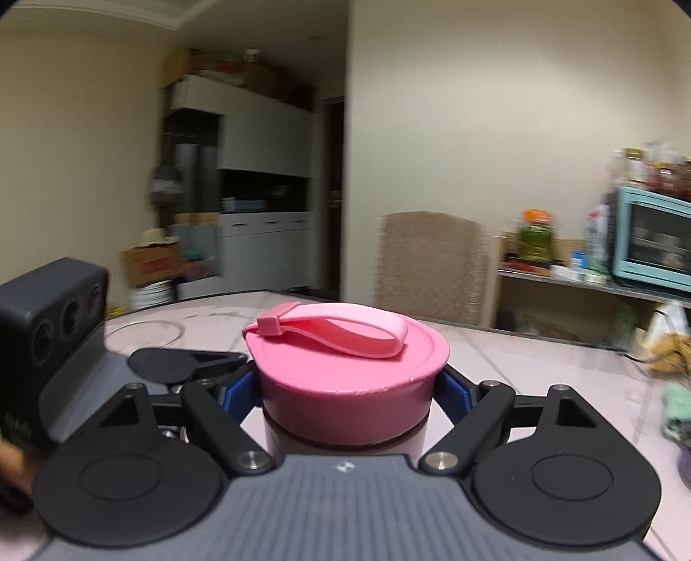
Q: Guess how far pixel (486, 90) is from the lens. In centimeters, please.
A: About 104 cm.
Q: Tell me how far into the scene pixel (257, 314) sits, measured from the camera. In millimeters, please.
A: About 601 mm.
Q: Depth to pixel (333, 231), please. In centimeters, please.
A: About 316 cm.
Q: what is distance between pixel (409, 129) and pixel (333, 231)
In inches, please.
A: About 77 in.
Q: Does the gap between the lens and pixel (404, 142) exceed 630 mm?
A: Yes.
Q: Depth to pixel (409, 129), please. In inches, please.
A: About 49 in.
